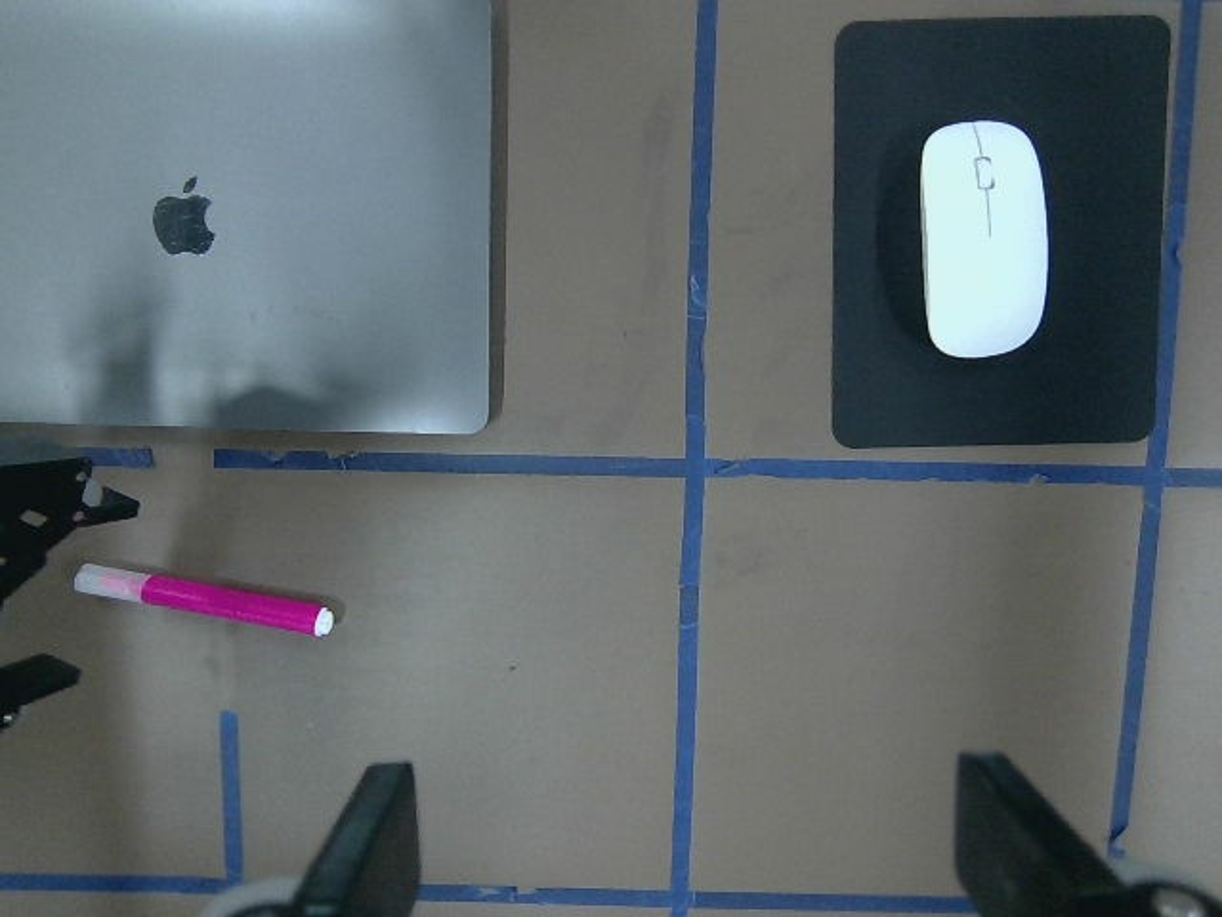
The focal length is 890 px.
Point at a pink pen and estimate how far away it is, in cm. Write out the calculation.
Pixel: (294, 616)
Edges: (77, 575), (333, 623)
Span in the image = sqrt((333 - 77)^2 + (623 - 575)^2) = 260 px
Actual span ≈ 13.6 cm
Distance = focal length * actual span / span in the image = 890 * 13.6 / 260 = 46.6 cm
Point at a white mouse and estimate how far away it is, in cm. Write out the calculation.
Pixel: (982, 180)
Edges: (980, 121), (989, 356)
Span in the image = sqrt((989 - 980)^2 + (356 - 121)^2) = 235 px
Actual span ≈ 11.3 cm
Distance = focal length * actual span / span in the image = 890 * 11.3 / 235 = 42.8 cm
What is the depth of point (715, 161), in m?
0.443
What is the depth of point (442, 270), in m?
0.443
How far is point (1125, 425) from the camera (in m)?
0.457
